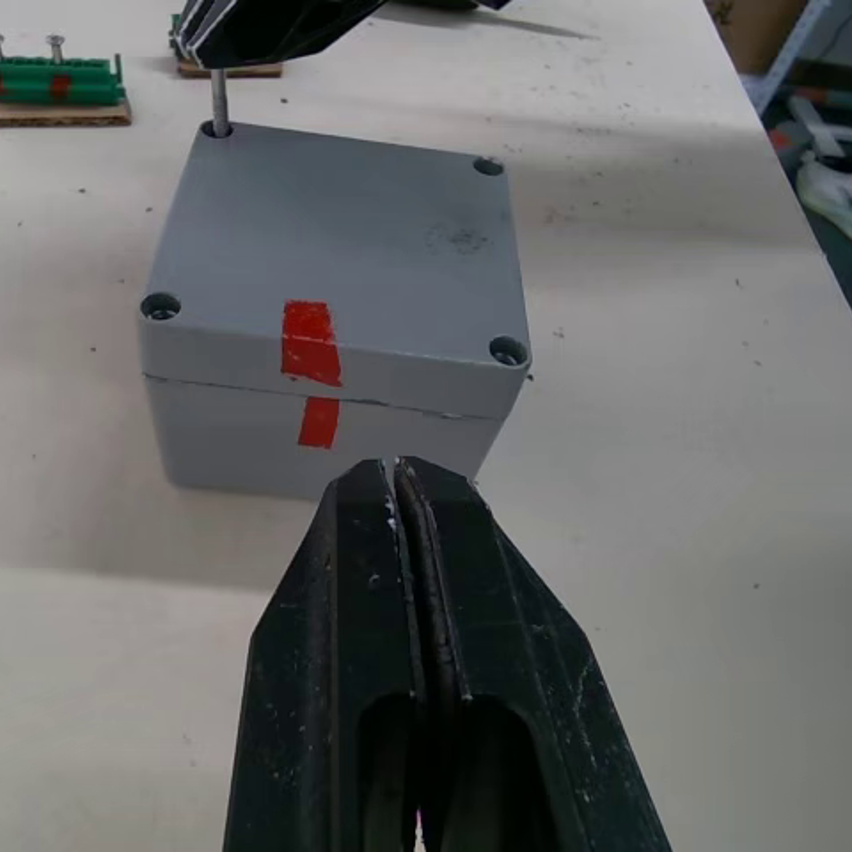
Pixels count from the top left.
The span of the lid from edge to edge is 0.075 m.
